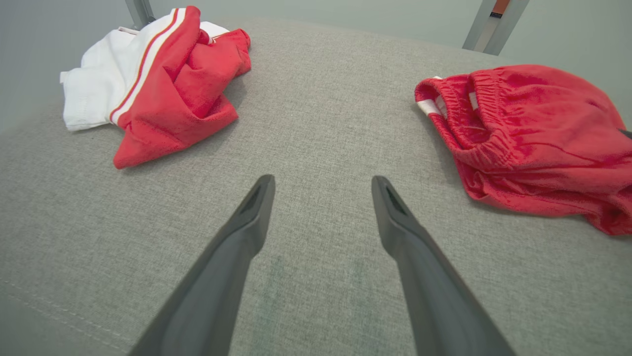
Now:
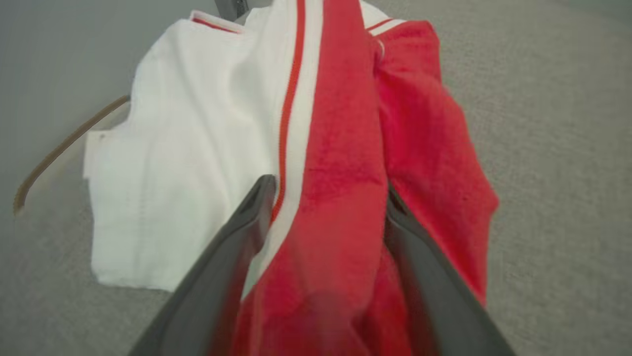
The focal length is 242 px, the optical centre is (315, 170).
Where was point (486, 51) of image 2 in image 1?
[281, 44]
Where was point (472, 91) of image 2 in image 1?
[265, 57]
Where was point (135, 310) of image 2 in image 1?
[83, 136]
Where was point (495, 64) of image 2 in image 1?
[283, 48]
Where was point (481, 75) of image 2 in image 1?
[273, 52]
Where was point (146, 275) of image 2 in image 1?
[90, 118]
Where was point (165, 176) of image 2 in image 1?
[101, 81]
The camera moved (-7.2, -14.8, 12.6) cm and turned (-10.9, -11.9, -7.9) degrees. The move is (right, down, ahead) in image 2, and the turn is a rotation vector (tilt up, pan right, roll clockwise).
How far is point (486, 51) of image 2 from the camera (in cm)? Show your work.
Match in image 1: (281, 44)
Lens distortion: small
With the camera's turn undone = (281, 44) rotated by (10.9, 11.9, 7.9) degrees = (354, -22)
Parallax in x = 354 - 486 = -132 px
Pixels from centre = 354 - 315 = 39 px
Depth = (focal length * move right - pixels from centre * move ahead) / parallax = (242 * (-7.2) - 39 * 12.6) / (-132) = (-1742.4 - 491.4) / (-132) = -2233.8 / (-132) = 16.9 cm
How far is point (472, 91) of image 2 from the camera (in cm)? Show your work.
Match in image 1: (265, 57)
Lens distortion: small
With the camera's turn undone = (265, 57) rotated by (10.9, 11.9, 7.9) degrees = (334, -6)
Parallax in x = 334 - 472 = -138 px
Pixels from centre = 334 - 315 = 19 px
Depth = (focal length * move right - pixels from centre * move ahead) / parallax = (242 * (-7.2) - 19 * 12.6) / (-138) = (-1742.4 - 239.4) / (-138) = -1981.8 / (-138) = 14.4 cm
